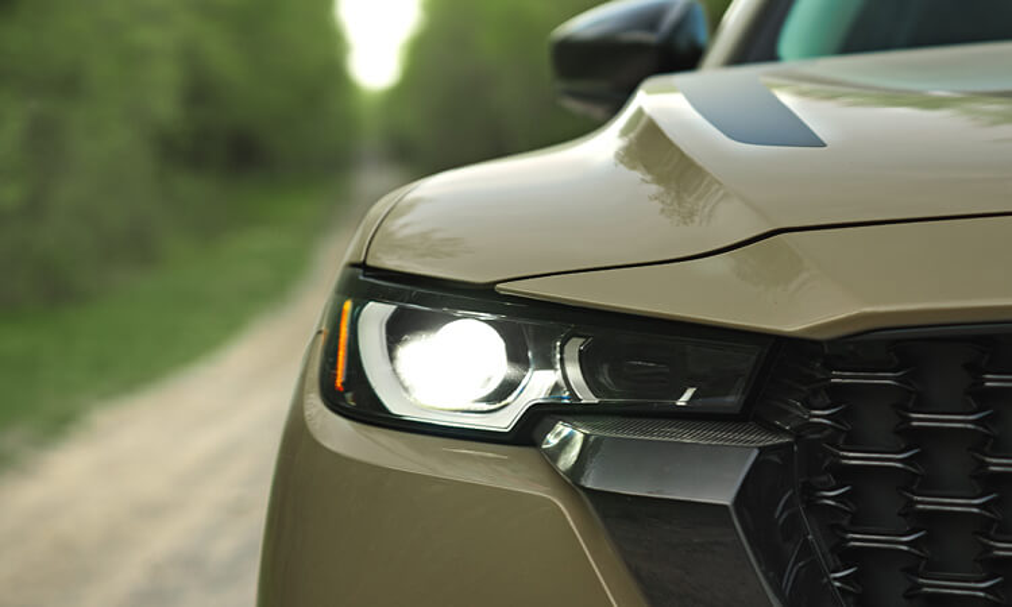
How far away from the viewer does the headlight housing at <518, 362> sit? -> 171.4 centimeters
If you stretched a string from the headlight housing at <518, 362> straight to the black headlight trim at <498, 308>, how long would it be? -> 5.6 centimeters
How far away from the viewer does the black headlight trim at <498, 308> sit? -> 171.9 centimeters
